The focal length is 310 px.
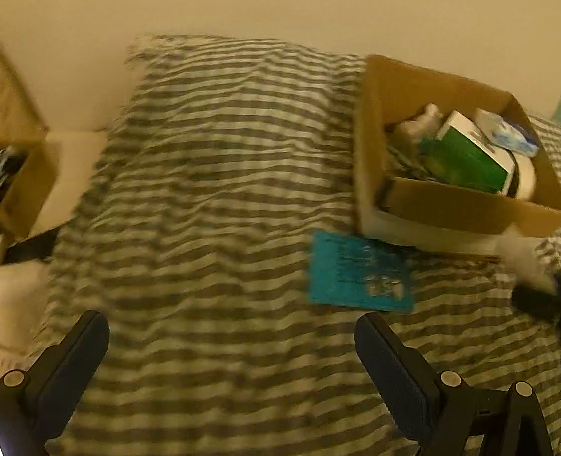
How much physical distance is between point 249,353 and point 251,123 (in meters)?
0.229

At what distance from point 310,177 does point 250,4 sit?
0.291 meters

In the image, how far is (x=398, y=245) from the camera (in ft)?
0.903

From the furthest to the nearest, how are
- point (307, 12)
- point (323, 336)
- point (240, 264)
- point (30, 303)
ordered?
point (307, 12)
point (30, 303)
point (240, 264)
point (323, 336)

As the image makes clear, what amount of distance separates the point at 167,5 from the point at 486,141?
46.1 cm

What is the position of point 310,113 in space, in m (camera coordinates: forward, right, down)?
(0.337, 0.037, -0.131)

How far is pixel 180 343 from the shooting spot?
18.5cm

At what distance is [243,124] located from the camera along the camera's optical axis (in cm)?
31.0

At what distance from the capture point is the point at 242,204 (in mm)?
280

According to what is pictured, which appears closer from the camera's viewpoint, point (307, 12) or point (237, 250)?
point (237, 250)

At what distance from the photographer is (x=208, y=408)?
158 millimetres

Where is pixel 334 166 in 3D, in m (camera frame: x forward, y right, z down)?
(0.326, 0.060, -0.066)

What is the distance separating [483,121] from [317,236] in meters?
0.225

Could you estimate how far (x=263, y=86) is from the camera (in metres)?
0.321

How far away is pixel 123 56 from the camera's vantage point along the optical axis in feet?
1.344

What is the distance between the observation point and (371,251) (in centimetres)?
26.5

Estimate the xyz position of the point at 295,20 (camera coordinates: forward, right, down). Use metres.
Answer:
(0.390, 0.034, -0.313)

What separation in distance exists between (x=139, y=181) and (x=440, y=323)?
31.0 cm

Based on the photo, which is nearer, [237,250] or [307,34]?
[237,250]

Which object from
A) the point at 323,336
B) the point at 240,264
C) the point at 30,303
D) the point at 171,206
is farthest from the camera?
the point at 30,303

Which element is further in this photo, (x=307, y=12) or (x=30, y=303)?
(x=307, y=12)

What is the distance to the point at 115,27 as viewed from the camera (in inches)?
14.34

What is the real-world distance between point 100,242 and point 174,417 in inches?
6.28
